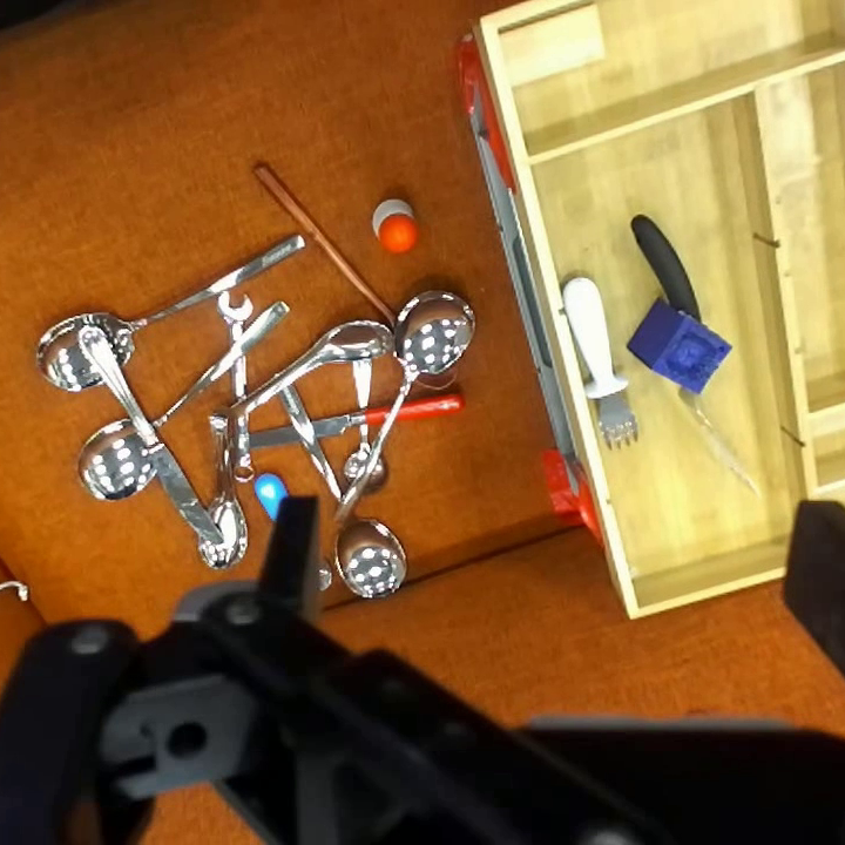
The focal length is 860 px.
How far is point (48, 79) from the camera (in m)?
0.623
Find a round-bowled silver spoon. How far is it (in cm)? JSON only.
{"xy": [371, 555], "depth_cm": 78.0}
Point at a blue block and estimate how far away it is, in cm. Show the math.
Pixel: (678, 347)
Opposite edges: (641, 322), (713, 371)
Size in pixels = sqrt((713 - 641)^2 + (371 - 322)^2) = 87 px
Actual size: about 5.4 cm
Depth = focal length * actual size / size in pixels = 860 * 5.4 / 87 = 53.4 cm
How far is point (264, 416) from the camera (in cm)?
71.9
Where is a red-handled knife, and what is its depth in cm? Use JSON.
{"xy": [433, 406], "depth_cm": 71.6}
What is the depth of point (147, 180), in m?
0.647
